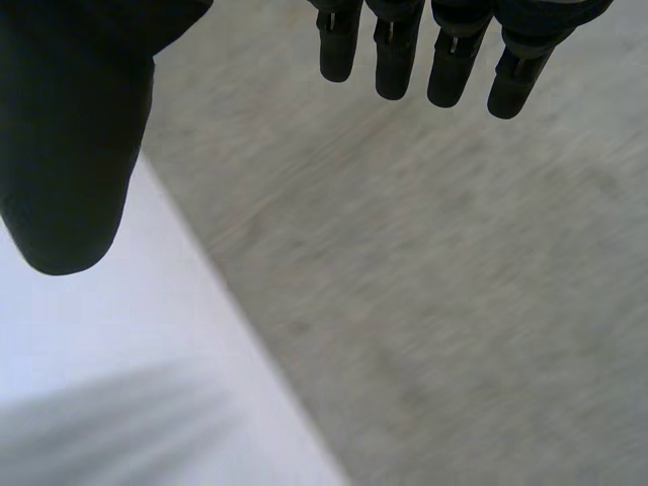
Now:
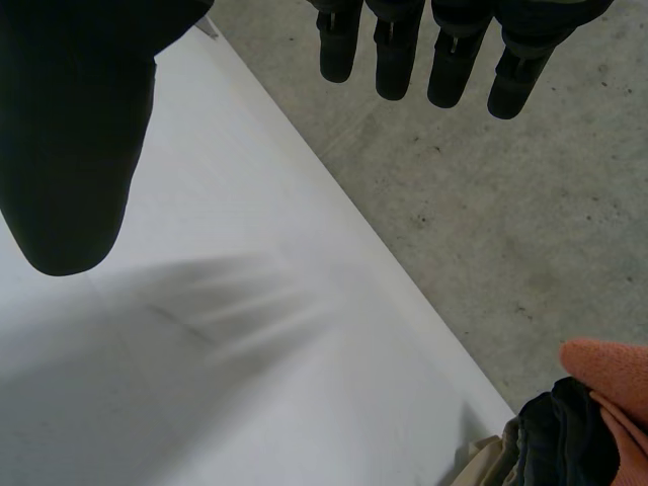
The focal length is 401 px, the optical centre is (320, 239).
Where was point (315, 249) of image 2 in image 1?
[151, 373]
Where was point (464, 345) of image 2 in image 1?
[336, 467]
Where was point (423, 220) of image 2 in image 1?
[303, 326]
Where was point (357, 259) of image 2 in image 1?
[214, 376]
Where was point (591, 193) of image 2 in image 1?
[457, 314]
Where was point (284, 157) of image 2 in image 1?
[150, 255]
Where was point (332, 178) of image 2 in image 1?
[214, 274]
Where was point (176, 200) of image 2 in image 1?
out of view
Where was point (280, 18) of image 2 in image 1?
[181, 109]
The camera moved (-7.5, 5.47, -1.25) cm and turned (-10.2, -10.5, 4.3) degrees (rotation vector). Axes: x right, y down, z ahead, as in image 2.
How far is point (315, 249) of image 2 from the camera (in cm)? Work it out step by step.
Match in image 1: (151, 373)
Lens distortion: small
With the camera's turn undone = (151, 373) rotated by (10.2, 10.5, -4.3) degrees = (244, 301)
Disparity in x = 244 - 315 = -71 px
Pixels from centre = 244 - 320 = -76 px
Depth = (focal length × move right - pixels from centre × move ahead) / disparity = (401 × (-7.5) - (-76) × (-1.25)) / (-71) = (-3007.5 - 95) / (-71) = -3102.5 / (-71) = 43.7 cm
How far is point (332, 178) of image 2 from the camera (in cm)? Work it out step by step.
Match in image 1: (214, 274)
Lens distortion: small
With the camera's turn undone = (214, 274) rotated by (10.2, 10.5, -4.3) degrees = (290, 207)
Disparity in x = 290 - 332 = -42 px
Pixels from centre = 290 - 320 = -30 px
Depth = (focal length × move right - pixels from centre × move ahead) / disparity = (401 × (-7.5) - (-30) × (-1.25)) / (-42) = (-3007.5 - 37.5) / (-42) = -3045 / (-42) = 72.5 cm
